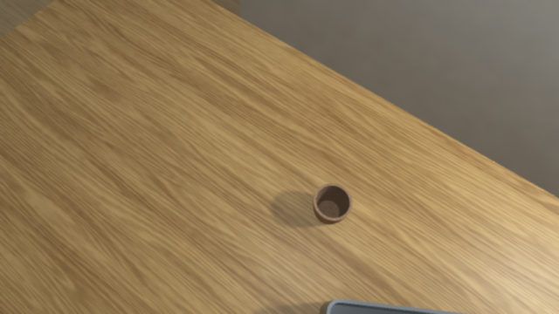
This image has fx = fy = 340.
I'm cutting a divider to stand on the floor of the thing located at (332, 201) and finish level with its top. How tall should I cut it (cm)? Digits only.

4.2

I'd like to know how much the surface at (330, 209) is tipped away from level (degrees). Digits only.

0

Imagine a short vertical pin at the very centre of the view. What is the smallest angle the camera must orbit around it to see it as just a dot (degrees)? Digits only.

25

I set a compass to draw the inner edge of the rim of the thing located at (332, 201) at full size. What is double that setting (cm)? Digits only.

4.0

